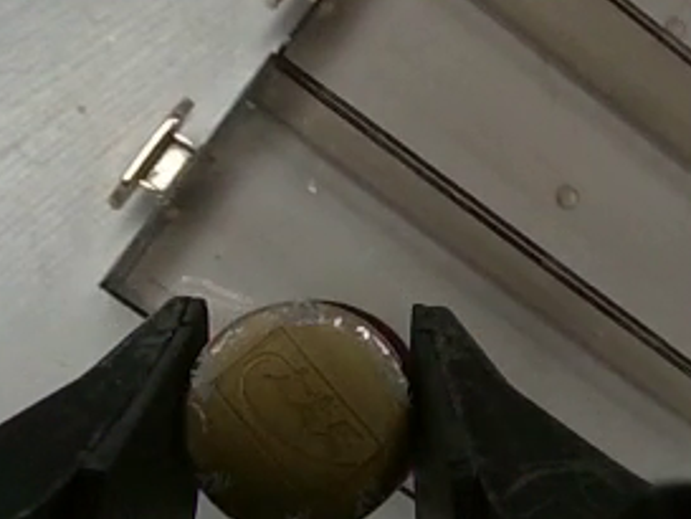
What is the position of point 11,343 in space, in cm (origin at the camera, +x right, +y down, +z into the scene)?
(-10.6, 2.6, 31.7)

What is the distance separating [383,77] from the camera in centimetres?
34.5

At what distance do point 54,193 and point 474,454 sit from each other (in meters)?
0.258

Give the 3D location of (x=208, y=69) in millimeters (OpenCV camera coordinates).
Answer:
(-46, -64, 333)

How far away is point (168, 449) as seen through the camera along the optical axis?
0.115m

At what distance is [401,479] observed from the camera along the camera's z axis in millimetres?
123

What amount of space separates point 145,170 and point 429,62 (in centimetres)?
11.4

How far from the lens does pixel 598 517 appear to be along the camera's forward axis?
7.2 cm

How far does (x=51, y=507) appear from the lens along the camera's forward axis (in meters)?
0.075

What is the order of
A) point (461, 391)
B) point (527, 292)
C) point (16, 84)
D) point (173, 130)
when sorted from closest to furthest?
point (461, 391)
point (173, 130)
point (16, 84)
point (527, 292)

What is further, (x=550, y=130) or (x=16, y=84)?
(x=550, y=130)

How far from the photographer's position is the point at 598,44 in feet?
1.185

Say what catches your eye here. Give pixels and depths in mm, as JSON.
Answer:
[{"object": "tray", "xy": [669, 54], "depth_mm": 367}, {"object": "bottle", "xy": [294, 418], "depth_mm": 119}]

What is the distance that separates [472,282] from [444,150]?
4.7cm

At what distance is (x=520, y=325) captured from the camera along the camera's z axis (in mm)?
352

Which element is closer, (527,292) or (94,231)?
(94,231)

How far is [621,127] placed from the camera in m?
0.363

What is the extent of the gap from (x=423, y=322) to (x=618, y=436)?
0.248m
